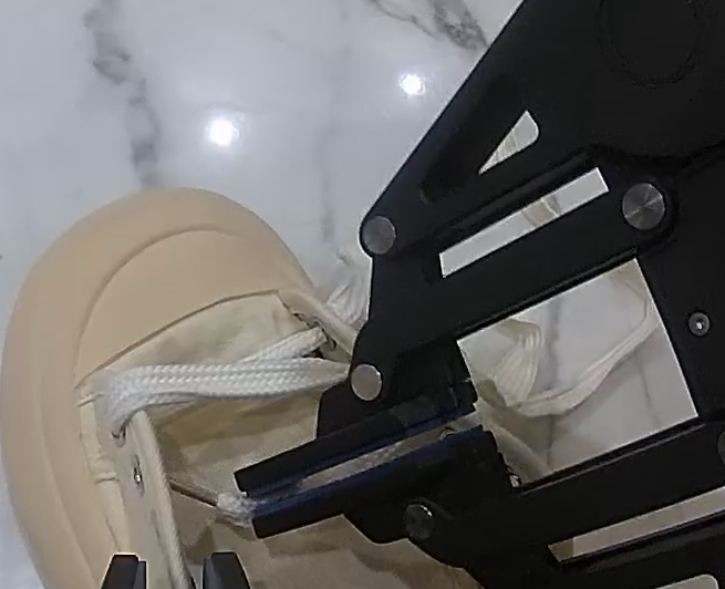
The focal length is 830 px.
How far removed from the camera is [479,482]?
147 millimetres

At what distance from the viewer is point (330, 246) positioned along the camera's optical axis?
326mm

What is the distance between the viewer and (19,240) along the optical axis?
27.7 cm

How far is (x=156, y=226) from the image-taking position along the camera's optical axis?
228 mm

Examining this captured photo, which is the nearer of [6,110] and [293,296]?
[293,296]

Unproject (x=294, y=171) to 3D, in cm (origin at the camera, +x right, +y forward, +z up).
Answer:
(-2.7, 34.0, 5.1)

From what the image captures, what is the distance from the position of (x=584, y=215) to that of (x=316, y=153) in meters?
0.23

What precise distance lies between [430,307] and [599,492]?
4.3 cm

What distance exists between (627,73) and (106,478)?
14.8 cm

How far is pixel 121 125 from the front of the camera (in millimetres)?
321

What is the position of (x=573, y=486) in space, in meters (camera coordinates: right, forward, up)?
(0.036, 0.131, -0.030)

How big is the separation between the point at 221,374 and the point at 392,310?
6.0cm

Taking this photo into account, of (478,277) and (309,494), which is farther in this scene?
(309,494)

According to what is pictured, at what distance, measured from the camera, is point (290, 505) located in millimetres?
166

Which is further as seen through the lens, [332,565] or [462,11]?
[462,11]

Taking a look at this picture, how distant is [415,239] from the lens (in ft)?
0.48

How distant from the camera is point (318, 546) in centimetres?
18.9
